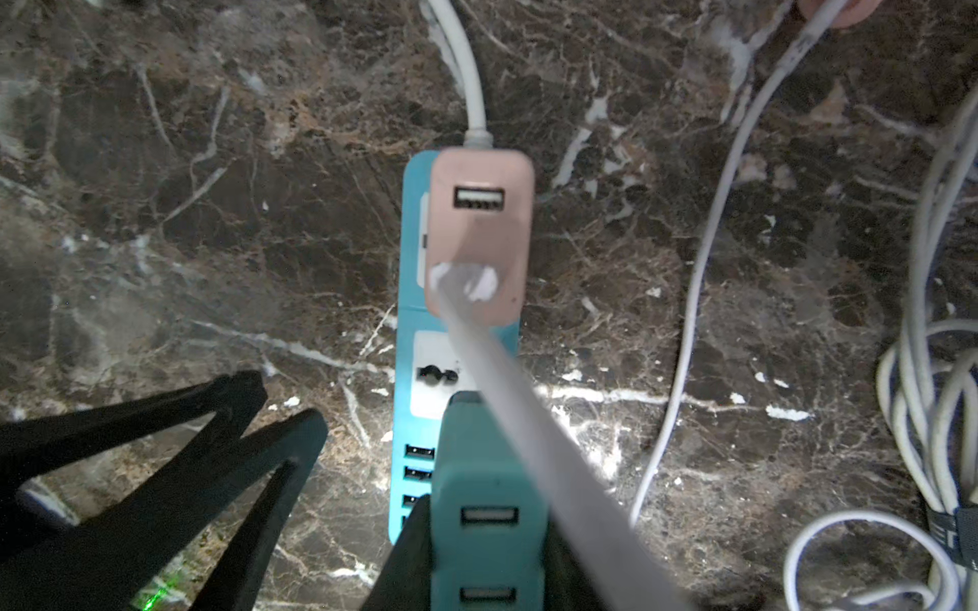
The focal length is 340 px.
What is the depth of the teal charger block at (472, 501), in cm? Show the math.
Actual span ≈ 2.4 cm
Edge pixels: (431, 501), (543, 501)
Span in pixels = 543 − 431 = 112 px
Distance from the camera = focal length × actual span / span in pixels = 340 × 2.4 / 112 = 7.3 cm
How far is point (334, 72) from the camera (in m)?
0.155
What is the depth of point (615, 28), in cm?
14.2
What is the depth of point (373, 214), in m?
0.162
